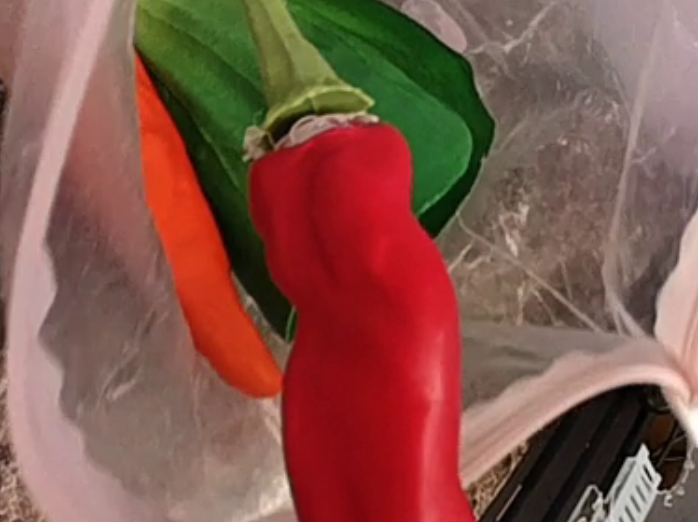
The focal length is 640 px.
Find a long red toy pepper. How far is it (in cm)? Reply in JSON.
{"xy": [372, 383], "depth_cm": 7.7}
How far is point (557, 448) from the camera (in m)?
0.400
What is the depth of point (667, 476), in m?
0.485
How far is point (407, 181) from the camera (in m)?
0.086
